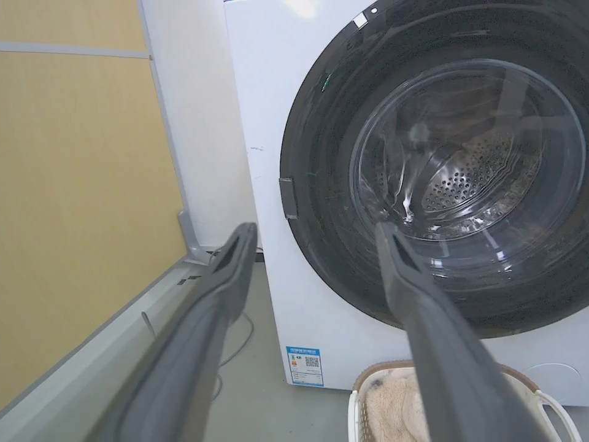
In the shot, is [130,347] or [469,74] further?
[130,347]

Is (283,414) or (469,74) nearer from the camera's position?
(469,74)

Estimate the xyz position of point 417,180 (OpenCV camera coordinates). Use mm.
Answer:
(190, -63, 450)

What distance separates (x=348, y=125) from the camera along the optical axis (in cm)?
39.9

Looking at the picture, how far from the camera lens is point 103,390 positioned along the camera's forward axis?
2.536ft

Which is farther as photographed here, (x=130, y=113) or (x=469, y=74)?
(x=130, y=113)

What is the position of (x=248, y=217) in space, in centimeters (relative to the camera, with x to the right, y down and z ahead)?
(-17.1, -1.2, 116.3)

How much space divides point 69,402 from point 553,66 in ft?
3.671

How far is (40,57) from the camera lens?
0.669 meters

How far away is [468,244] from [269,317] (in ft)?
2.061

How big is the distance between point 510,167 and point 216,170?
92.7 cm

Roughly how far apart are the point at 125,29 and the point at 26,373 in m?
0.903

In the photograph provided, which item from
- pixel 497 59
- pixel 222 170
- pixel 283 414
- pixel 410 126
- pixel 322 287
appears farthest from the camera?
pixel 222 170

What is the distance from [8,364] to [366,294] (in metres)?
0.768

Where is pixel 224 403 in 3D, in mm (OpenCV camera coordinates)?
(-153, 404, 686)

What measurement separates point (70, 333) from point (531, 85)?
1057mm

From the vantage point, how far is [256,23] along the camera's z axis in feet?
1.252

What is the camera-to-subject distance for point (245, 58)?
0.403 meters

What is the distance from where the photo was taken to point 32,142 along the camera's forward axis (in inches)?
26.65

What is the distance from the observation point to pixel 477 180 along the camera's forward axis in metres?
0.422

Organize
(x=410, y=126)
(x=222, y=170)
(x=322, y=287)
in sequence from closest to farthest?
(x=410, y=126) → (x=322, y=287) → (x=222, y=170)

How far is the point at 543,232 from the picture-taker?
0.390 metres

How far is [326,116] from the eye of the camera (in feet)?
1.263
